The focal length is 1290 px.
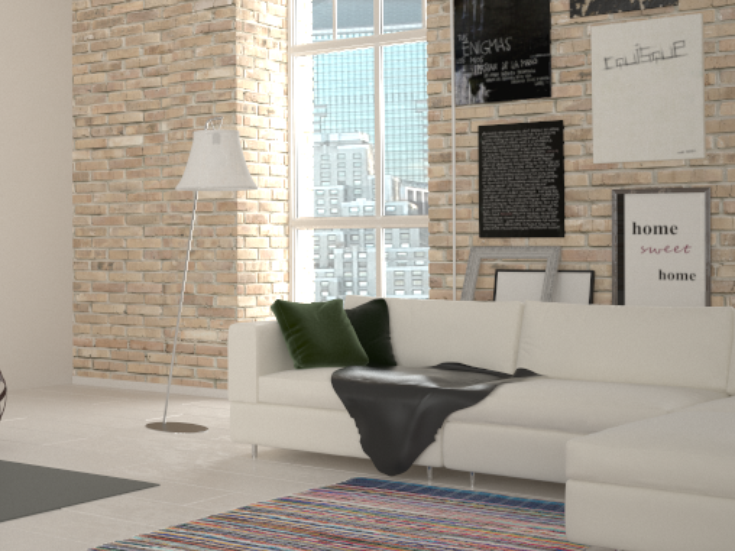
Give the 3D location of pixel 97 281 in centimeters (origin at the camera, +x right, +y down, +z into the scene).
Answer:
(-202, 5, 973)

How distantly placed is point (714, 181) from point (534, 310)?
1.51 metres

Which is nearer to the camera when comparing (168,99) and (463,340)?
(463,340)

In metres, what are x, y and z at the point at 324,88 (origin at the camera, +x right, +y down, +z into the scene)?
(-0.30, -1.35, 9.52)

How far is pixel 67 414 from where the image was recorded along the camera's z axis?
26.3 ft

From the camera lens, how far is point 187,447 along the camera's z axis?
682 centimetres

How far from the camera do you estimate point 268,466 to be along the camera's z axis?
6330 millimetres

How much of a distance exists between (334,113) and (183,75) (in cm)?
112

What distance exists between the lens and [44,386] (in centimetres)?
955

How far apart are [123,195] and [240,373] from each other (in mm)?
3447

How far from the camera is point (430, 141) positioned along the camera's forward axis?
27.4 ft

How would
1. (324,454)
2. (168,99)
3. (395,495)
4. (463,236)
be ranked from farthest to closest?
(168,99) > (463,236) > (324,454) > (395,495)

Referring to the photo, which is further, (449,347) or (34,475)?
(449,347)

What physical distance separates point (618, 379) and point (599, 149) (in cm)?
187

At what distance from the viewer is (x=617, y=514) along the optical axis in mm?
4513

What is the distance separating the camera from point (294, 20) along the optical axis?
9610 mm

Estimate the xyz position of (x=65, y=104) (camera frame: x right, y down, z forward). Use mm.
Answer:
(-2284, -1318, 9752)

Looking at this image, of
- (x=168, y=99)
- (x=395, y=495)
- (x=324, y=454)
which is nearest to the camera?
(x=395, y=495)

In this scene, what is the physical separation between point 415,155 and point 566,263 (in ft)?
5.35

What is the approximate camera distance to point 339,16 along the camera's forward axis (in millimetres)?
9449

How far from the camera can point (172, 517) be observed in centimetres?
506

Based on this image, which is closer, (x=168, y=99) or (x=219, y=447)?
(x=219, y=447)

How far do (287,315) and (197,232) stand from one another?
2.78m
